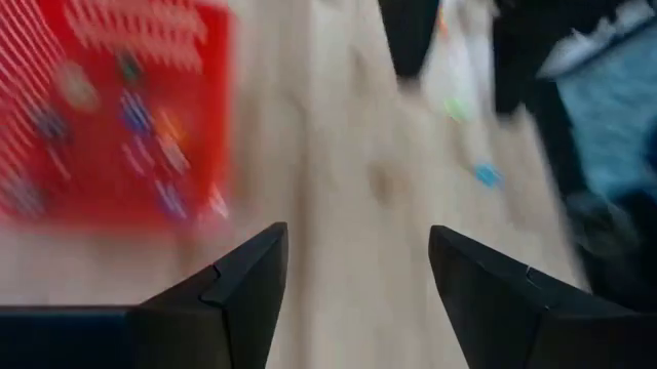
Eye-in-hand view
Q1. What's the camera depth reading for pixel [68, 347]? (in cm)
A1. 3.5cm, roughly.

Q2. What's the distance to pixel [83, 141] from the camera position? (in cm)
A2. The depth is 19.9cm.

Q3. What's the camera depth reading for pixel [292, 235]? (in cm)
A3. Approximately 23.5cm.

